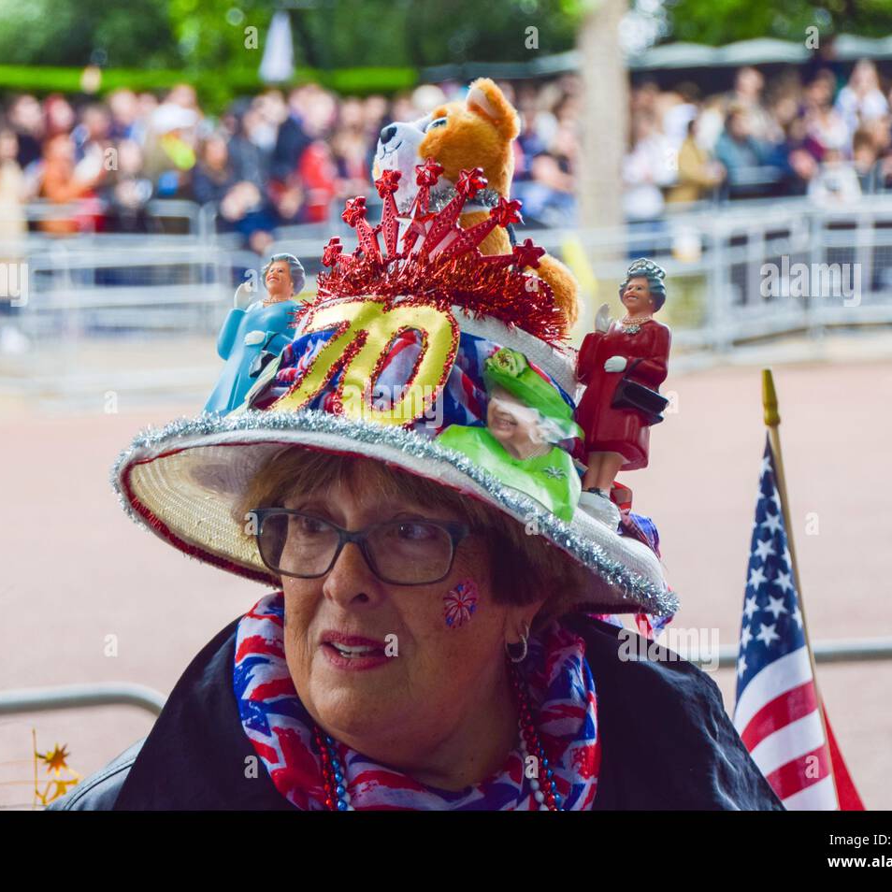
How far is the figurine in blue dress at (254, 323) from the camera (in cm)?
229.9
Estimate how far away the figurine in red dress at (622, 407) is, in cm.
212.9
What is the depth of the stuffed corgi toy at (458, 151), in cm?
227.7
